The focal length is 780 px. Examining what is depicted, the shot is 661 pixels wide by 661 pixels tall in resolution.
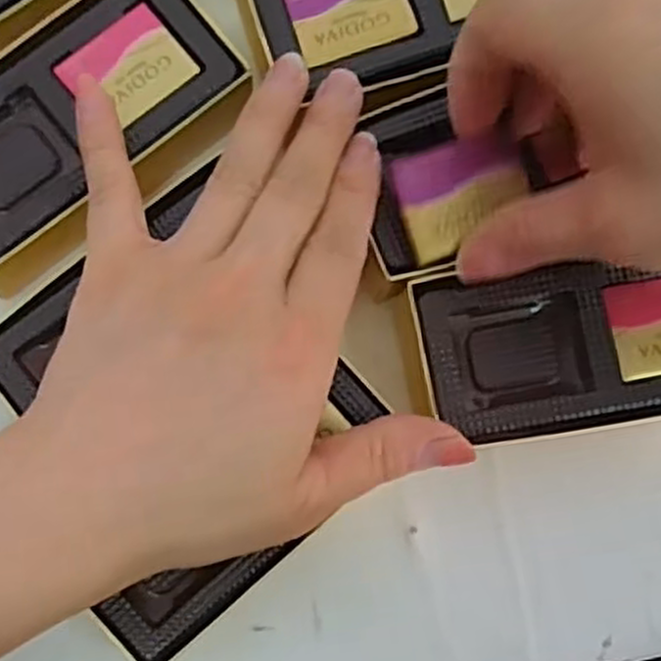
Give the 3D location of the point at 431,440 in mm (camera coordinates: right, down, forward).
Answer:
(29, 34, 235)

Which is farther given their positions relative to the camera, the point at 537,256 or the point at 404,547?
the point at 404,547

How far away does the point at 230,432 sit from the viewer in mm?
210

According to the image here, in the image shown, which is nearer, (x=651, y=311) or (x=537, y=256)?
(x=537, y=256)

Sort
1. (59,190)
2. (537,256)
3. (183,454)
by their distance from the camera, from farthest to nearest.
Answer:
(59,190) → (537,256) → (183,454)

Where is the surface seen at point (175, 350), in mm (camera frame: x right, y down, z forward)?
(-43, 6, 213)

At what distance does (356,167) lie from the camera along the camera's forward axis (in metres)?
0.26

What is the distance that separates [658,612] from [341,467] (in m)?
0.14

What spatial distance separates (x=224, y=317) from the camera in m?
0.22

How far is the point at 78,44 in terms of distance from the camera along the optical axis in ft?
0.89

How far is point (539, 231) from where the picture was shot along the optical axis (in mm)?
234

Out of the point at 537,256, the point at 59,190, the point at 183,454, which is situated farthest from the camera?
the point at 59,190

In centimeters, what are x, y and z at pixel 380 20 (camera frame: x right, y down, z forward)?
(1.5, -10.1, 28.0)

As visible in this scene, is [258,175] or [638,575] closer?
[258,175]

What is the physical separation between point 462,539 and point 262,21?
19.0 centimetres

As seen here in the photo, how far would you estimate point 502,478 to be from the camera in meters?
0.28

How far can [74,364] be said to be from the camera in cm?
21.8

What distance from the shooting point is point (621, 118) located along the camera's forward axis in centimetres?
20.8

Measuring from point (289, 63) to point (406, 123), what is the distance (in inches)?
1.70

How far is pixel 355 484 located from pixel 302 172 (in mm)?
96

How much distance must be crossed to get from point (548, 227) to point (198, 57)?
0.425 feet

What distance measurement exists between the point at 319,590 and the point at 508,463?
8.1 cm

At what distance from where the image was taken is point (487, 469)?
281 mm
